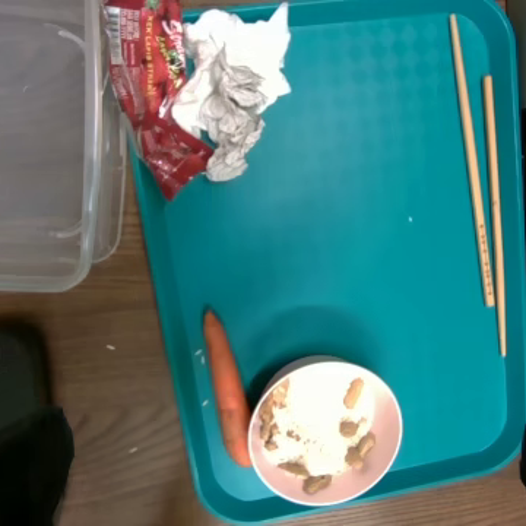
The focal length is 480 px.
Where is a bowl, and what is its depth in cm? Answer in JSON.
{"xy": [320, 367], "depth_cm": 38.9}
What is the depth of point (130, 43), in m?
0.308
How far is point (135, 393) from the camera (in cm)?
38.5
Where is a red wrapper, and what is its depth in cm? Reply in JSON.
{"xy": [142, 22], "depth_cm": 30.8}
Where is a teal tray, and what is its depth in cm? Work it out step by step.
Position in the image: (320, 247)
Opposite edges: (150, 269), (524, 248)
Size in pixels = sqrt((524 - 150)^2 + (269 - 248)^2) = 375 px
Actual size ≈ 30.5 cm
Depth = focal length * actual size / size in pixels = 480 * 30.5 / 375 = 39.0 cm
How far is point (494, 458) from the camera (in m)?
0.433
